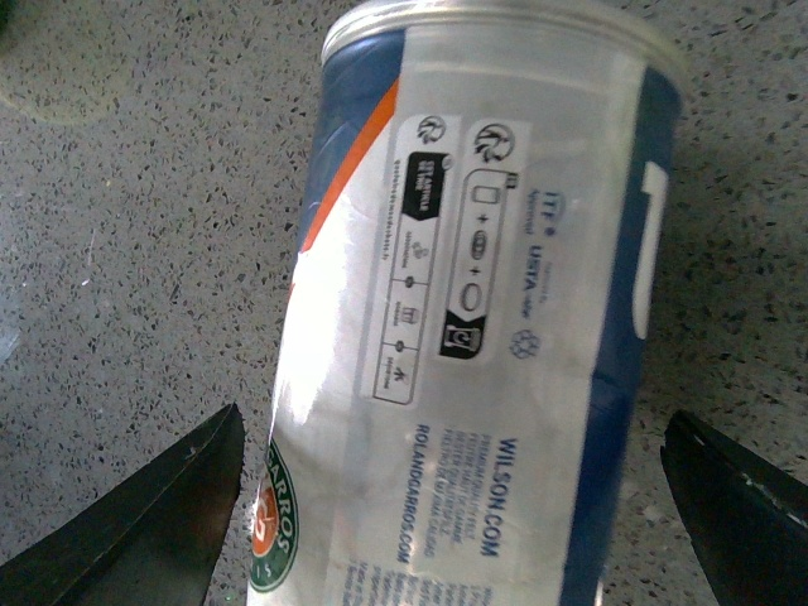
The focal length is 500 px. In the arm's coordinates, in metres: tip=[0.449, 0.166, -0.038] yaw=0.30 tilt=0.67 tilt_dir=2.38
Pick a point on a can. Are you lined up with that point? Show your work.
Can: pixel (463, 331)
Spot straight below the gripper: (444, 421)
Offset right in the image ~ 0.011 m
Offset up in the image ~ 0.019 m
Image right, in the arm's axes = (cos(yaw), sin(yaw)) = (cos(0.30), sin(0.30)) = (0.955, 0.296)
Image up, in the arm's axes = (-sin(yaw), cos(yaw)) = (-0.296, 0.955)
Move = offset right * image right + offset up * image up = 0.011 * (0.955, 0.296) + 0.019 * (-0.296, 0.955) = (0.005, 0.021) m
New position = tip + move = (0.449, 0.166) + (0.005, 0.021) = (0.454, 0.187) m
Length of the move = sqrt(0.005**2 + 0.021**2) = 0.022 m
Lined up (within 0.02 m)? 0.022 >= 0.02, so no
